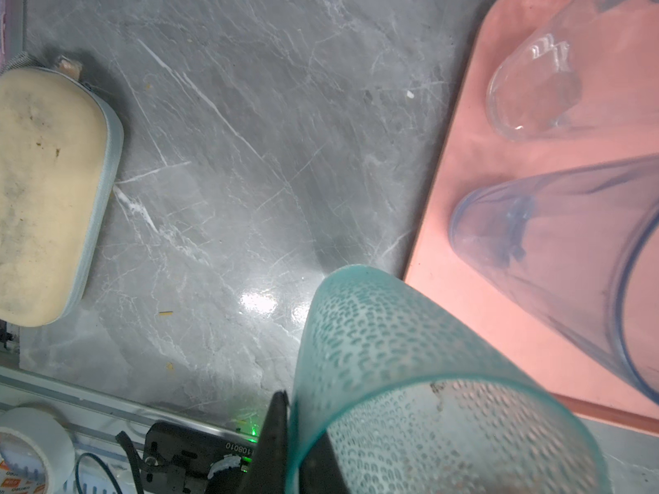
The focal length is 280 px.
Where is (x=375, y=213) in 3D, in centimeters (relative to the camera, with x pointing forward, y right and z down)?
(22.5, 3.5, -2.4)

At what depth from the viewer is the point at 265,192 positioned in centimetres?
21.8

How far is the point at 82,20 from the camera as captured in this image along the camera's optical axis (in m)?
0.190

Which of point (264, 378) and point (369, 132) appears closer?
point (369, 132)

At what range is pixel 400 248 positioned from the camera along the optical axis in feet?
0.758

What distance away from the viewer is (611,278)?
9.4cm

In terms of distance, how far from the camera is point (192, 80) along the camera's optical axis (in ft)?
0.660

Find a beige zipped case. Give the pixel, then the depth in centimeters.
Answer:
[40,192], 16.7 centimeters

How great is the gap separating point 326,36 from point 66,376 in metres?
0.365

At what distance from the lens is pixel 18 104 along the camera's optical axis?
15.4cm

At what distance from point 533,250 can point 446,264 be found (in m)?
0.100

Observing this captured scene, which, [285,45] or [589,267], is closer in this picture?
[589,267]

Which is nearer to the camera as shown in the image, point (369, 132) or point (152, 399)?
point (369, 132)

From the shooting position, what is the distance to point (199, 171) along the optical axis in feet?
0.699

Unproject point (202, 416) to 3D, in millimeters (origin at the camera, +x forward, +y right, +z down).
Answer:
(253, -123, 153)

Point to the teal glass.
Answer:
(408, 363)

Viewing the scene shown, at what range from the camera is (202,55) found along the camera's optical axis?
0.199 m

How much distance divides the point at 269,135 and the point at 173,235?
0.367ft

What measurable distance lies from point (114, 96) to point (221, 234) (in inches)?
5.12
